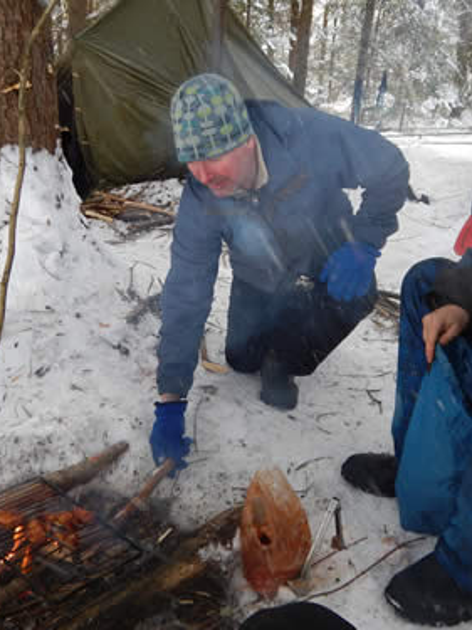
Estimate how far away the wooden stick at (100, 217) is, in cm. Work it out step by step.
Endpoints: (83, 212), (113, 220)
Real size ≈ 36.9 cm
Size in pixels = √((113 − 83)² + (220 − 212)²) = 31 px
Focal length ≈ 500 px
Depth = focal length × real size ÷ size in pixels = 500 × 36.9 ÷ 31 = 595.2 cm
